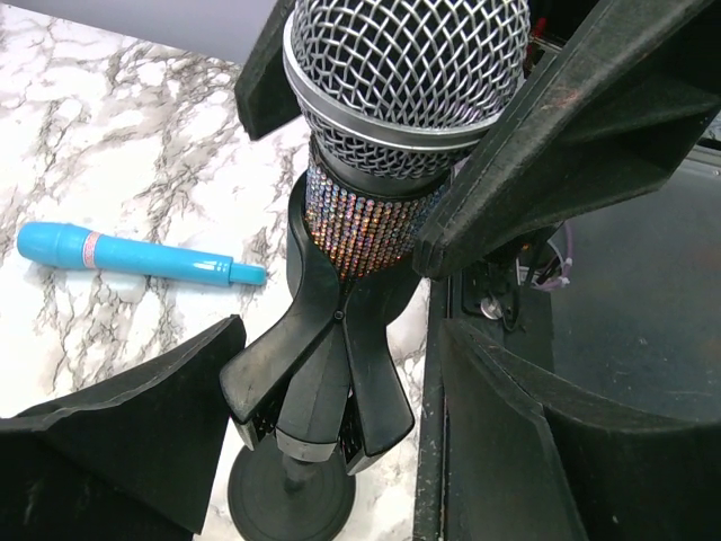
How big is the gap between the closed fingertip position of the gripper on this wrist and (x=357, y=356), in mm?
24

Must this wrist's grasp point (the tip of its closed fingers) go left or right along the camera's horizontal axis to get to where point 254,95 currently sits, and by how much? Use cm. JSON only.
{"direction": "left", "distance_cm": 2.3}

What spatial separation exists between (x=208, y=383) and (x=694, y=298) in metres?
0.692

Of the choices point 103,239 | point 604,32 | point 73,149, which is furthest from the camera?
point 73,149

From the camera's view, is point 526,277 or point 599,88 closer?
point 599,88

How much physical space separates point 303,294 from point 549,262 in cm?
51.6

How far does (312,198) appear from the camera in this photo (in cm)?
12.1

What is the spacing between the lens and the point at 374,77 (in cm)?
8.1

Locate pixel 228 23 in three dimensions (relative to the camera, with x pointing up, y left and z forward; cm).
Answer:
(38.4, 20.6, 66.5)

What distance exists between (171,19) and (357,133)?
748 millimetres

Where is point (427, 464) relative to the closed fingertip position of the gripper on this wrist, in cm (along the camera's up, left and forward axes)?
(-16.1, -6.7, 26.9)

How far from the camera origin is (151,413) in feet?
0.240

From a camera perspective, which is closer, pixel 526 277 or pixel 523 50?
pixel 523 50

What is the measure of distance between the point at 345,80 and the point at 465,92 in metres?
0.023

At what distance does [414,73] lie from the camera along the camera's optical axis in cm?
8.0

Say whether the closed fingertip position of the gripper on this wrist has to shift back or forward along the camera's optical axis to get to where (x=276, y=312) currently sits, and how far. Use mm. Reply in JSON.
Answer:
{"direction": "forward", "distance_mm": 322}

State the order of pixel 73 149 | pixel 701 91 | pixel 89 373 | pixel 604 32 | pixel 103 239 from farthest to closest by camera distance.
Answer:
pixel 73 149, pixel 103 239, pixel 89 373, pixel 701 91, pixel 604 32

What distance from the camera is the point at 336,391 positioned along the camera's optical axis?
0.411 ft

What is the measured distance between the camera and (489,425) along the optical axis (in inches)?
3.17

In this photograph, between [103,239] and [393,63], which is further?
[103,239]

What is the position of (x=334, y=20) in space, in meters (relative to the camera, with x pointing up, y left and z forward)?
(0.047, 0.005, 0.080)

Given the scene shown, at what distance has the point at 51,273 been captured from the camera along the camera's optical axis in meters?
0.446

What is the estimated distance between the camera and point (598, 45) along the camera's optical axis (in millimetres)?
78

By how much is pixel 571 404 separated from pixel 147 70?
732 mm

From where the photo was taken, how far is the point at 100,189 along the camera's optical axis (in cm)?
51.1

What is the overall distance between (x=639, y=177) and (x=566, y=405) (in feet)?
0.245

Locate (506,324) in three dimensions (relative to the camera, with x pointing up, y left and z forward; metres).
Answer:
(-0.056, -0.167, 0.514)
